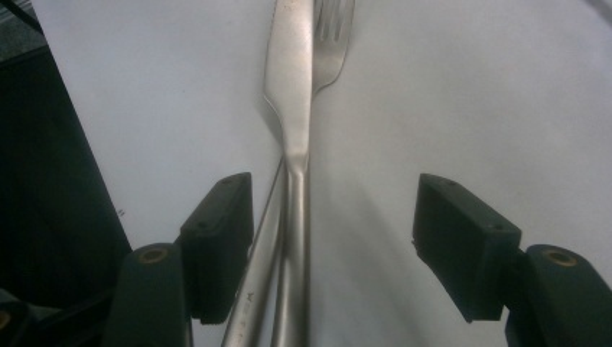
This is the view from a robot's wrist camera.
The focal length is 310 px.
<question>What's the distance from my viewpoint to the spot at (33, 106)? A rough figure will do. Tell me briefly.</question>
<answer>Depth: 212 millimetres.</answer>
<question>What's the distance from my viewpoint to the knife at (293, 109)? A rough figure will do. Tell me briefly.</question>
<answer>Depth: 131 millimetres.</answer>
<question>What's the distance from my viewpoint to the fork at (332, 29)? A rough figure will do. Tell me briefly.</question>
<answer>Depth: 154 millimetres.</answer>
<question>What's the distance from my viewpoint to the spot at (387, 146)? A rough figure will do. Tell me briefly.</question>
<answer>Depth: 140 millimetres.</answer>
<question>What's the distance from my viewpoint to the spot at (77, 46)? A rough figure will do. Tell me briefly.</question>
<answer>Depth: 163 millimetres.</answer>
<question>What's the distance from my viewpoint to the spot at (194, 41)? A rough figure will do. Tell me briefly.</question>
<answer>Depth: 159 millimetres.</answer>
